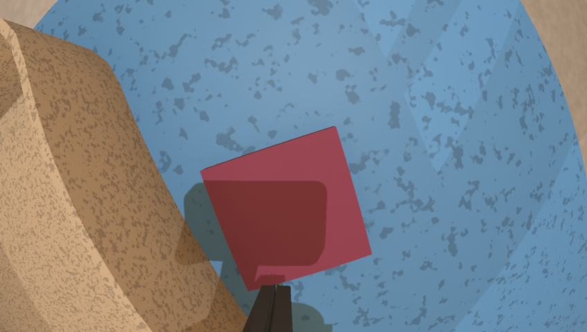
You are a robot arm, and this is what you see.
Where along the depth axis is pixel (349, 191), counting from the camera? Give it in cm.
12.7 cm.
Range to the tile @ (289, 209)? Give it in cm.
12.7 cm.
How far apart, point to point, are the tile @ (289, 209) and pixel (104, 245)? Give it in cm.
7.7 cm.
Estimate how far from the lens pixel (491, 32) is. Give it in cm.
12.7 cm.
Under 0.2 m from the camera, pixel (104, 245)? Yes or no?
Yes.
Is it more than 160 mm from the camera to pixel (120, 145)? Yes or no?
No.
